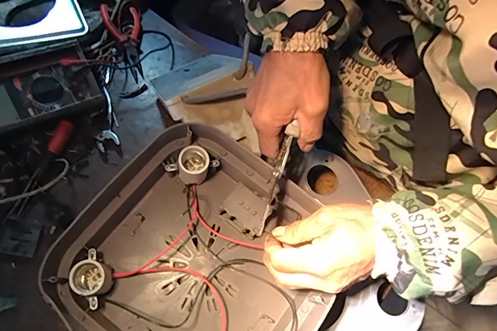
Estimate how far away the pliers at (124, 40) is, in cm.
62.3
